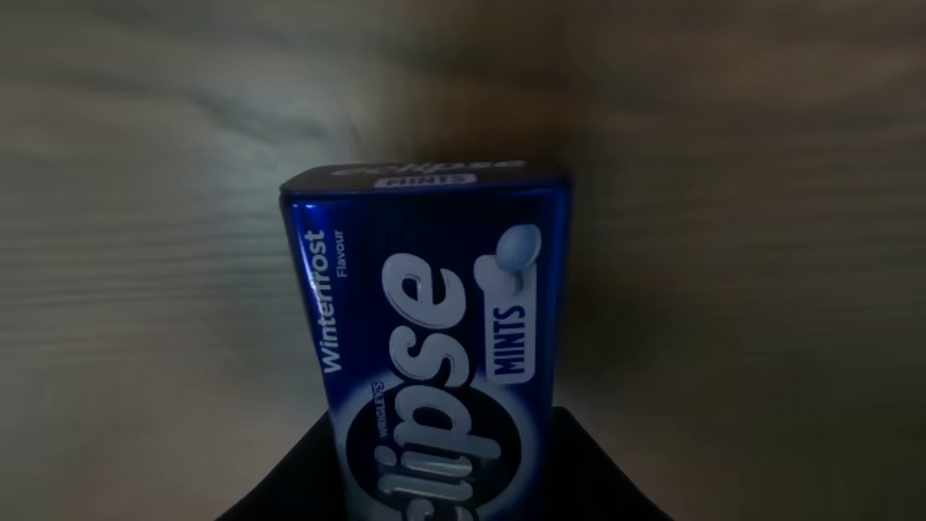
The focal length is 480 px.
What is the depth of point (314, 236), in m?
0.061
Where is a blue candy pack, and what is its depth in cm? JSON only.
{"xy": [428, 240], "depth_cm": 6.1}
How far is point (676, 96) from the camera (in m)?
0.112
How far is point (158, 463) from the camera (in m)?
0.136
